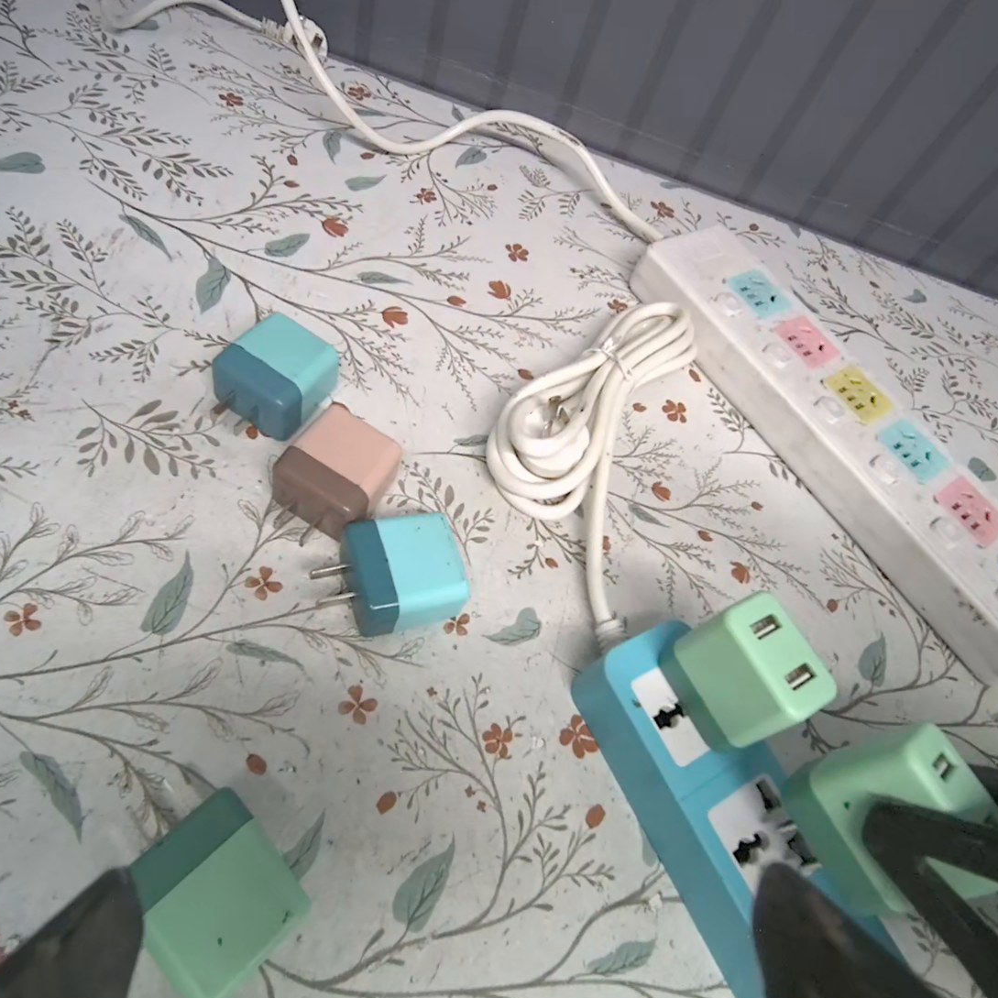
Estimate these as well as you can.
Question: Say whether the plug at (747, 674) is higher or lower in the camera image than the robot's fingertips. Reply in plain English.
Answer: In the camera image, the plug at (747, 674) appears higher than the robot's fingertips.

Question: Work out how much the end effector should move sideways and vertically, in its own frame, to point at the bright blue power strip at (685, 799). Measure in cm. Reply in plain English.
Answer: It's 8.9 centimeters to the right and 8.9 centimeters down.

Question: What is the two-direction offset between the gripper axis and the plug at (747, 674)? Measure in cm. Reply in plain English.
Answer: The in-plane displacement from the gripper axis to the plug at (747, 674) amounts to 10.3 centimeters to the right and 4.0 centimeters down.

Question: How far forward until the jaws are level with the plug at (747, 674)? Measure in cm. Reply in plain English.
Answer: Approximately 10.6 centimeters.

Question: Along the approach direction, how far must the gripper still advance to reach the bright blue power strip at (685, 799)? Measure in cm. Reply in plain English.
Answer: Approx. 10.0 centimeters.

